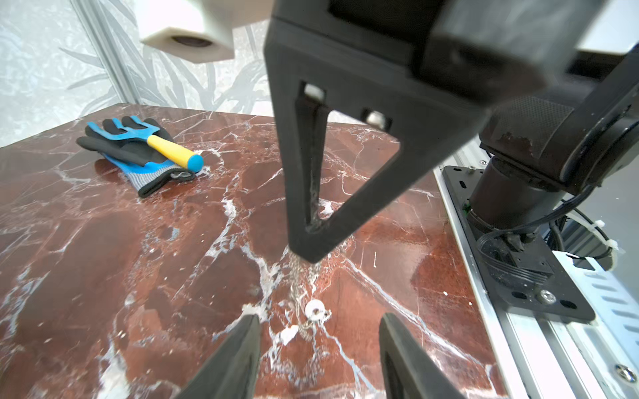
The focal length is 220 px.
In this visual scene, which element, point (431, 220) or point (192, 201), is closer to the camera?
point (431, 220)

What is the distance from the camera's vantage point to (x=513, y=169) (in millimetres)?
203

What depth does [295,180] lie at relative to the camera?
88 millimetres

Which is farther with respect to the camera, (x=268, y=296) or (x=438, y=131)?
(x=268, y=296)

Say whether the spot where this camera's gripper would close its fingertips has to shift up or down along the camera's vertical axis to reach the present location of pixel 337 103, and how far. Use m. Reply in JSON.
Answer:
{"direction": "up", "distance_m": 0.077}

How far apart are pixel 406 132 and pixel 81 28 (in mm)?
783

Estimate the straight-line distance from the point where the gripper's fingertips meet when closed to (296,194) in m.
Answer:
0.053

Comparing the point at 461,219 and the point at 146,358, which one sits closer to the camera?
the point at 146,358

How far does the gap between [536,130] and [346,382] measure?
8.44 inches

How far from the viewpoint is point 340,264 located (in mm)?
217

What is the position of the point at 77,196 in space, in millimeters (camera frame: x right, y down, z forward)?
(-309, -2, 288)

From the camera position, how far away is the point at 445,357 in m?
0.160

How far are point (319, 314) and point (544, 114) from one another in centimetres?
21.6

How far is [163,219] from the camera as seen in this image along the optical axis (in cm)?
25.9

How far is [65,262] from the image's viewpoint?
0.706 ft

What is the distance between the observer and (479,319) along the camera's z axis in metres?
0.180

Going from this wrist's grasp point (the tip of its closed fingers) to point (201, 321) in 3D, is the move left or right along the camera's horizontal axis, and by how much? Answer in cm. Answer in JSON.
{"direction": "left", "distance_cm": 9.2}

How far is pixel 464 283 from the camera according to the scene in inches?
7.98

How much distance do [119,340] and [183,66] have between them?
579mm

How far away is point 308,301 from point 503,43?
0.626ft

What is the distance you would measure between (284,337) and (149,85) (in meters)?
0.704

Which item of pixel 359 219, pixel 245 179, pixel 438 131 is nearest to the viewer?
pixel 438 131

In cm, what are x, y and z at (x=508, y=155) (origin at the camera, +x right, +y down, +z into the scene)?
(16.5, -3.5, 19.4)

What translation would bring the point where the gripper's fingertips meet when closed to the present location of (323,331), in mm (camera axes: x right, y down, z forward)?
(4, 45, 77)

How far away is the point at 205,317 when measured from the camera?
0.586 feet

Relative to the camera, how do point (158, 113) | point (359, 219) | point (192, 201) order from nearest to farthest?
point (359, 219) < point (192, 201) < point (158, 113)

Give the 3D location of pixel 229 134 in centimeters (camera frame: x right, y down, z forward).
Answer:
(-16.9, -11.4, 42.8)
